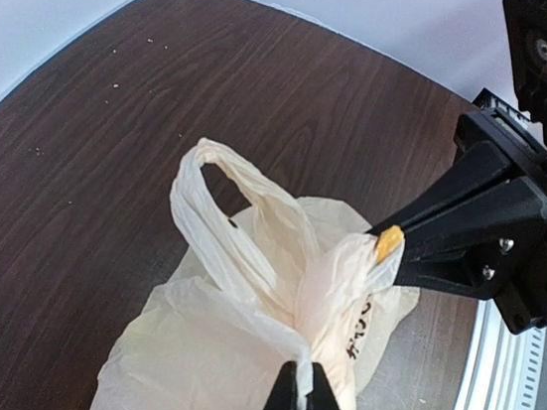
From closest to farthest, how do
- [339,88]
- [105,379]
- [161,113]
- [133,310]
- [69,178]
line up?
[105,379]
[133,310]
[69,178]
[161,113]
[339,88]

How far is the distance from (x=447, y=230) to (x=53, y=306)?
1.080 ft

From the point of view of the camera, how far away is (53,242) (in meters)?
0.295

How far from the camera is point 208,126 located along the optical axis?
1.288ft

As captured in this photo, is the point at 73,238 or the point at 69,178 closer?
the point at 73,238

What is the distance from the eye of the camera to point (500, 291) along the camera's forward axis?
0.129m

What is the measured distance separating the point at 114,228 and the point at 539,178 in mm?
342

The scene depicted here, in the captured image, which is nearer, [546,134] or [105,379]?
[546,134]

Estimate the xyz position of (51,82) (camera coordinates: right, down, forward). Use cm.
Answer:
(-33.0, -17.6, 39.6)

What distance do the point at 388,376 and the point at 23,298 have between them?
368 mm

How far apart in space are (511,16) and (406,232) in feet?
0.286

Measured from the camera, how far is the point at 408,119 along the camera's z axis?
0.458m

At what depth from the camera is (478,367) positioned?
29.0 cm

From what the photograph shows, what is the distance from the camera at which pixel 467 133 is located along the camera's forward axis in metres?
0.142

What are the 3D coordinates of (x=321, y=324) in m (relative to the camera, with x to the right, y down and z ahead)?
(0.015, 0.038, 0.102)

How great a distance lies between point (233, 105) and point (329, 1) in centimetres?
34.5

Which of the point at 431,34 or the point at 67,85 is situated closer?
the point at 67,85

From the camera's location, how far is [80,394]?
0.233m

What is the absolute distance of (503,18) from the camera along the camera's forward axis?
1.387ft

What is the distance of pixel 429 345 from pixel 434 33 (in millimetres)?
536

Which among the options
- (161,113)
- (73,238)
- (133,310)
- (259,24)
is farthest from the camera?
(259,24)

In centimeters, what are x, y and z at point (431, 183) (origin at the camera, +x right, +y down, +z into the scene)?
(20.6, -2.9, 40.4)

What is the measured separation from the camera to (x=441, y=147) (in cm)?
44.1
